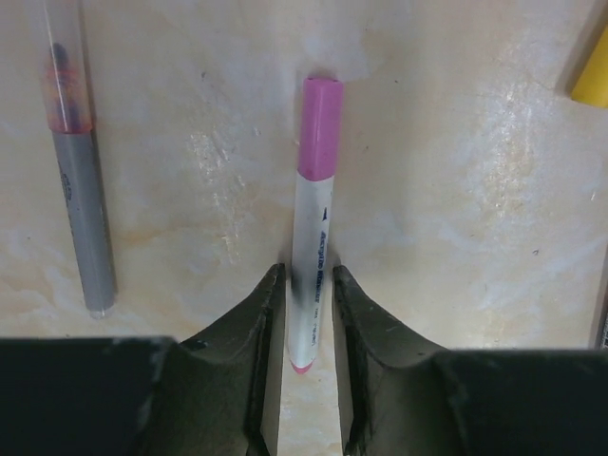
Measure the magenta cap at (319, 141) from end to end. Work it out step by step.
Real span ≈ 3.2 cm
Endpoints: (316, 181), (324, 79)
Span in the image = sqrt((324 - 316)^2 + (181 - 79)^2) = 102 px
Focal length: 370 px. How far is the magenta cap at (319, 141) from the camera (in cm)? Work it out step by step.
Depth = focal length * real span / span in the image = 370 * 3.2 / 102 = 11.6 cm
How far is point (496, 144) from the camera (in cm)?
12.2
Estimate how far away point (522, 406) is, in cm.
3.1
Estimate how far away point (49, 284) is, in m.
0.16
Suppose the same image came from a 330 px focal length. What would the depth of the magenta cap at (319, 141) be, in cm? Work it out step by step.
Depth = focal length * real span / span in the image = 330 * 3.2 / 102 = 10.4 cm
